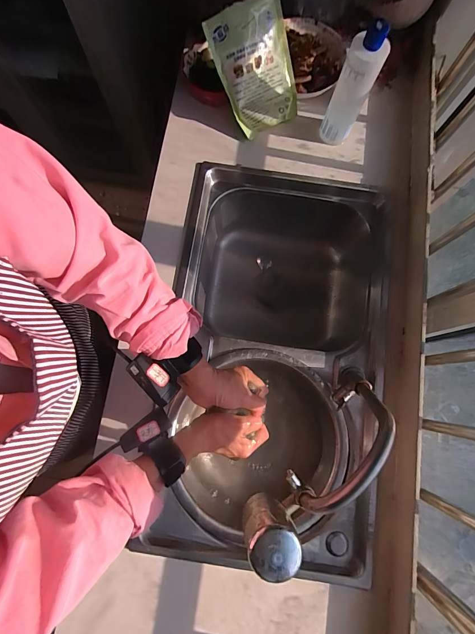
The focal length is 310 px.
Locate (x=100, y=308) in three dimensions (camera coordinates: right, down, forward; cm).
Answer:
(-16.2, -0.9, 36.7)

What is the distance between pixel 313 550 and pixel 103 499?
39.6cm

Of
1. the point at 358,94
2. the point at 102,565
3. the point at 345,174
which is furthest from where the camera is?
the point at 345,174

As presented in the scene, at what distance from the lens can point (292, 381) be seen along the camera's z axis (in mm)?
650

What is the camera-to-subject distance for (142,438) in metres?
0.410

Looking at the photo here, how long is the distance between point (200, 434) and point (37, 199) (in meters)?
0.324

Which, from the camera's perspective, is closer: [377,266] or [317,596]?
[317,596]

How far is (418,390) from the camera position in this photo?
55.2 cm

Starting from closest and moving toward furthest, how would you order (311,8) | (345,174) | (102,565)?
(102,565)
(345,174)
(311,8)

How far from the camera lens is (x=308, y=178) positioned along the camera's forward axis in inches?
26.54

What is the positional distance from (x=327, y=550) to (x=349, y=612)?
0.431 ft

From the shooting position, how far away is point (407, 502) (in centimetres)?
51.4

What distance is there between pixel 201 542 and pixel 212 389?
0.311 meters

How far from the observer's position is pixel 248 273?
33.24 inches

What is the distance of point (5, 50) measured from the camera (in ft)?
3.125

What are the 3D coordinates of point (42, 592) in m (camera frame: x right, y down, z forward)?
(-0.172, 0.243, 0.265)

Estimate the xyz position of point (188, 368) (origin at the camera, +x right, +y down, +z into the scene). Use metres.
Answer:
(-0.065, 0.068, 0.411)

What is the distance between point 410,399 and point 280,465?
274 mm

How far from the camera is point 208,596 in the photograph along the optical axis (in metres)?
0.508

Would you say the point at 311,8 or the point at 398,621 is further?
the point at 311,8

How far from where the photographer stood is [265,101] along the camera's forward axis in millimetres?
673

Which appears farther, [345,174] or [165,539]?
[345,174]

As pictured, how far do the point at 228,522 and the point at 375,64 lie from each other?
829mm
